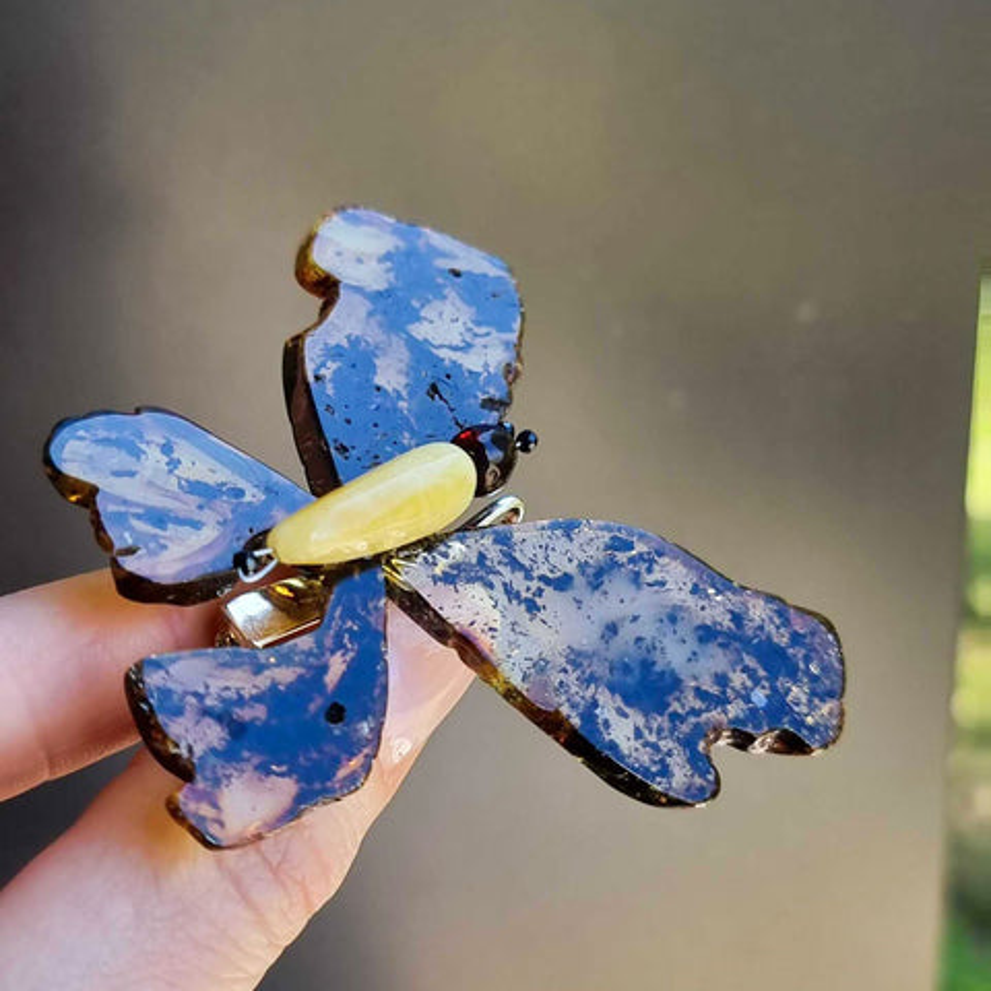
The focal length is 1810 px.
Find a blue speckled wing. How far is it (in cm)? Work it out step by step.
Location: (630, 649)
Endpoints: (403, 566), (841, 723)
Size in pixels = √((841 − 403)² + (723 − 566)²) = 465 px
Actual size ≈ 3.5 cm
Distance from the camera = focal length × actual size ÷ size in pixels = 1810 × 3.5 ÷ 465 = 13.6 cm
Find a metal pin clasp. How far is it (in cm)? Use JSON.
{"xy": [273, 612], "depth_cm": 14.0}
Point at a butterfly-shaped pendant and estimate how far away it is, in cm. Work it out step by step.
Location: (393, 537)
Endpoints: (52, 438), (839, 717)
Size in pixels = √((839 − 52)² + (717 − 438)²) = 835 px
Actual size ≈ 6.3 cm
Distance from the camera = focal length × actual size ÷ size in pixels = 1810 × 6.3 ÷ 835 = 13.7 cm
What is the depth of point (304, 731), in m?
0.128
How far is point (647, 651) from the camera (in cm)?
13.8
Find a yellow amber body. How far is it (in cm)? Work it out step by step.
Location: (380, 508)
Endpoints: (273, 552), (473, 469)
Size in pixels = √((473 − 273)² + (552 − 469)²) = 217 px
Actual size ≈ 1.6 cm
Distance from the camera = focal length × actual size ÷ size in pixels = 1810 × 1.6 ÷ 217 = 13.3 cm
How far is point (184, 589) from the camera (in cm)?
13.3
